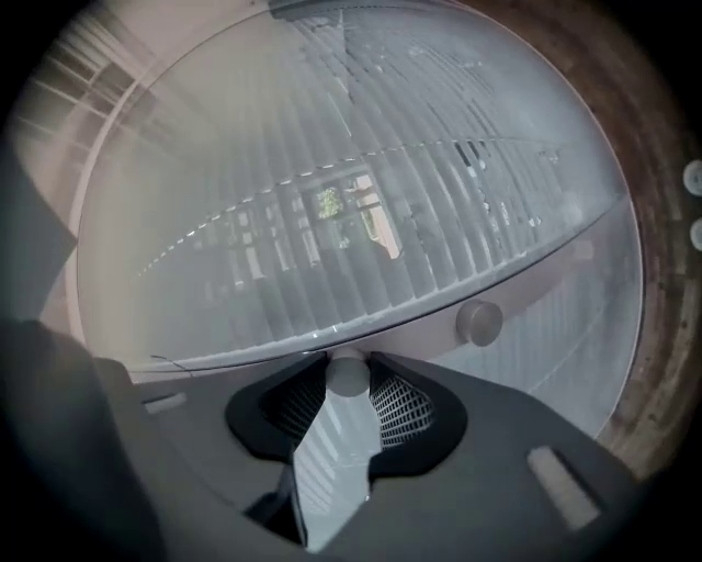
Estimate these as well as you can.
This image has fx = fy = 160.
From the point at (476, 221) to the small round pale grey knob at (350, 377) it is 14.7cm.
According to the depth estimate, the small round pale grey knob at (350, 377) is 10.0cm from the camera.
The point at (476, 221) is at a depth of 10.8cm.
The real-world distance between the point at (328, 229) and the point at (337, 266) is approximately 2.5cm.
